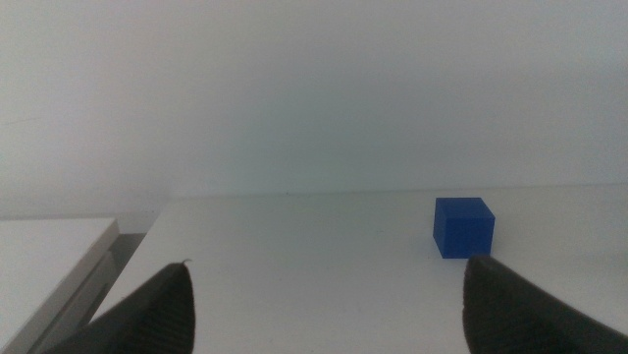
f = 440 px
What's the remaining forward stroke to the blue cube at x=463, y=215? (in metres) 0.317 m or so.
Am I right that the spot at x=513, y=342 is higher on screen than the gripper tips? No.
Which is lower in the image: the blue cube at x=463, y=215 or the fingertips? The fingertips are lower in the image.
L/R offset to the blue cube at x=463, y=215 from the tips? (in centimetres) About 15.2 cm right.
